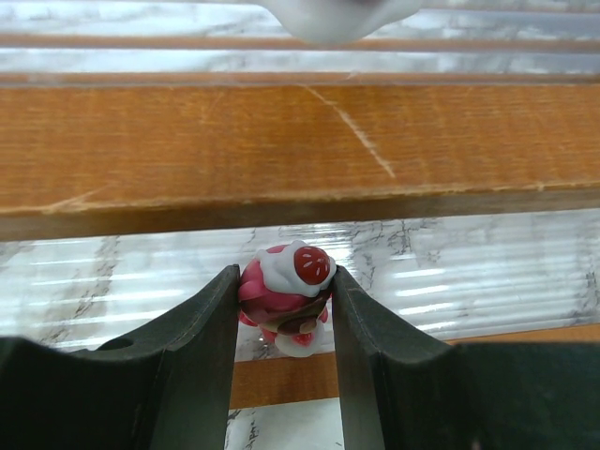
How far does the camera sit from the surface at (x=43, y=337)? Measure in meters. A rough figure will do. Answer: Approximately 0.18 meters
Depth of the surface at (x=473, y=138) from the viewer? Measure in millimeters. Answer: Approximately 55 millimeters
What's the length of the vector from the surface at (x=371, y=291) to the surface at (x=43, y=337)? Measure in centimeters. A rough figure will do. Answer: Approximately 17 centimeters
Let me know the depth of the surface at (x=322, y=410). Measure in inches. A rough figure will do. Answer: Approximately 7 inches
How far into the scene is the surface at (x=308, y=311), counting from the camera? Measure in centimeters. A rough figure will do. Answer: Approximately 13 centimeters
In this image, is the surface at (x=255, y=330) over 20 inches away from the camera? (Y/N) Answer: N
